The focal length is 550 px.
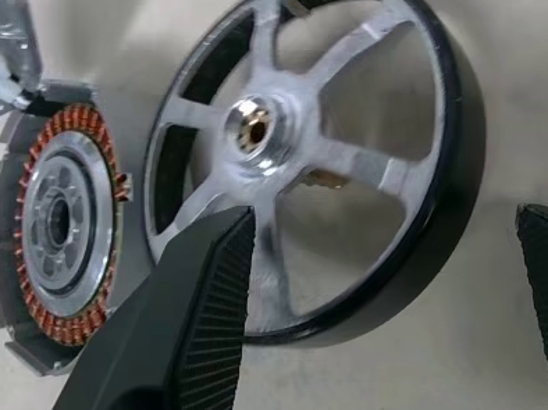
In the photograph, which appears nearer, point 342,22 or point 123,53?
point 342,22

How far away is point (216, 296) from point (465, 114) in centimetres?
5.4

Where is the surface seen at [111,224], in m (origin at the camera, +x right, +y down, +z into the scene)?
(-0.042, 0.005, 0.149)

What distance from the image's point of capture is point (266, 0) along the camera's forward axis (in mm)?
124

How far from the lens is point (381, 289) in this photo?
0.314 ft

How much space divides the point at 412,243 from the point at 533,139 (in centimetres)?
3.2

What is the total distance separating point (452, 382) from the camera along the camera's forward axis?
0.107m

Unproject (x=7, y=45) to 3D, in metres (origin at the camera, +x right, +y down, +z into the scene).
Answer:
(-0.080, -0.048, 0.168)

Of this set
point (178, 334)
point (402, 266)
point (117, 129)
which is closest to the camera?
point (178, 334)

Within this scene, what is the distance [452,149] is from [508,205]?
0.019 meters

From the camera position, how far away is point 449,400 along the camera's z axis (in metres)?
0.108

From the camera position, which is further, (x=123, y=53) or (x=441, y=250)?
(x=123, y=53)

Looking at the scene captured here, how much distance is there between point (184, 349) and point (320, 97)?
2.51 inches

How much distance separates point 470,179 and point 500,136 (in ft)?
0.038

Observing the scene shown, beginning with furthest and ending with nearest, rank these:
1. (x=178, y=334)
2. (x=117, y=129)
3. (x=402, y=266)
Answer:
(x=117, y=129) → (x=402, y=266) → (x=178, y=334)

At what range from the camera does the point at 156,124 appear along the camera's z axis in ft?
0.471

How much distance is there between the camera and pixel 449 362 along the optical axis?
0.353 feet

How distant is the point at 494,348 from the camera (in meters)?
0.101

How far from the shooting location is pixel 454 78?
9.4 centimetres

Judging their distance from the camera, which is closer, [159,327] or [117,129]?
[159,327]

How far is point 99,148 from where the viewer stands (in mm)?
156

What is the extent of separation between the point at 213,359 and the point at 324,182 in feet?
0.175

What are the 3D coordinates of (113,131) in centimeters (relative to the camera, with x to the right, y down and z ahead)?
(-4.5, -2.1, 15.8)
